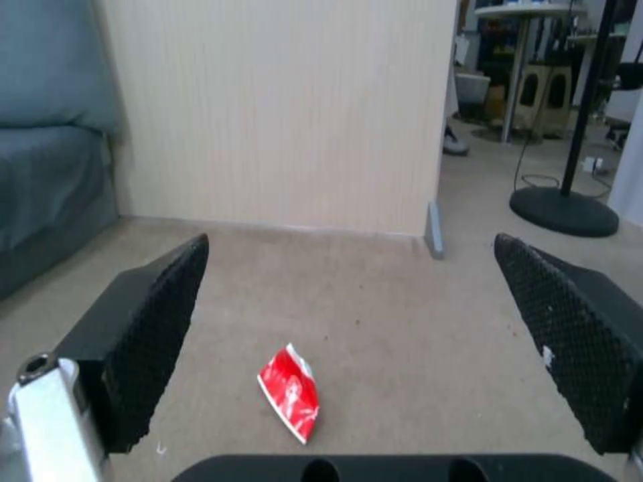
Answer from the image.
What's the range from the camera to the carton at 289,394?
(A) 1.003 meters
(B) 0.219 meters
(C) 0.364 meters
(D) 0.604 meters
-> (D) 0.604 meters
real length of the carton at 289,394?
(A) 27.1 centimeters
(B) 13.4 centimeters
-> (B) 13.4 centimeters
